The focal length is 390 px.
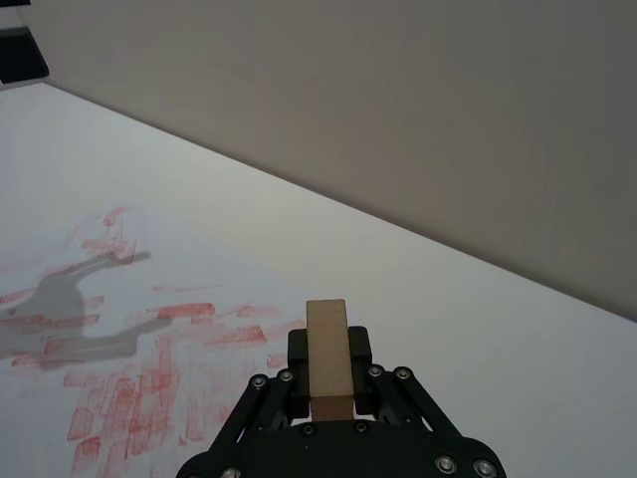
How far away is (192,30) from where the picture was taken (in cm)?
45.1

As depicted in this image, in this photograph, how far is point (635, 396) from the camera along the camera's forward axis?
26.3cm

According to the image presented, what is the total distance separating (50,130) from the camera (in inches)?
21.51

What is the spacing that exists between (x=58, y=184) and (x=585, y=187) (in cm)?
51.6

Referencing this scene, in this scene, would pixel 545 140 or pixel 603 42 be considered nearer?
pixel 603 42

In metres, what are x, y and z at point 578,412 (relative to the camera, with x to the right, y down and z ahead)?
(0.173, 0.114, 0.256)

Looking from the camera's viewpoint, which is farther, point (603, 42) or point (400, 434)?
point (603, 42)

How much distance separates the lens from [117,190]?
43.7 cm

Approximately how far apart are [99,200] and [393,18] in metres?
0.343

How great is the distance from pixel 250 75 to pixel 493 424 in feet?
1.307

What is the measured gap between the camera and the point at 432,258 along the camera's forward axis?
0.369m

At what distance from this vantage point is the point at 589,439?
0.798 ft

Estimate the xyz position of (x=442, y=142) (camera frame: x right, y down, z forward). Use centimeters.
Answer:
(11.0, -8.4, 33.9)

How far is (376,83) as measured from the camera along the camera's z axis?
0.347 m

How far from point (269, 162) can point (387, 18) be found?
8.74 inches

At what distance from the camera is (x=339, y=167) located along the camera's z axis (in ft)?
1.391

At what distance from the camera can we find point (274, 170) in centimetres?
48.4

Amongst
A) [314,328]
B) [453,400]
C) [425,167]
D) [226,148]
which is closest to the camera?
[314,328]

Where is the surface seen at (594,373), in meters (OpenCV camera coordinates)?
(0.198, 0.096, 0.276)

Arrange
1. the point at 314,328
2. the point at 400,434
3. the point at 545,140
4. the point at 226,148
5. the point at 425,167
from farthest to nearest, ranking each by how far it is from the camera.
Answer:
the point at 226,148, the point at 425,167, the point at 545,140, the point at 314,328, the point at 400,434

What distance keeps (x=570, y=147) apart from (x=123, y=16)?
541 mm

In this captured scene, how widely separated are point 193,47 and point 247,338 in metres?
0.361

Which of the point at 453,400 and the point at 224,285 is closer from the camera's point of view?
the point at 453,400
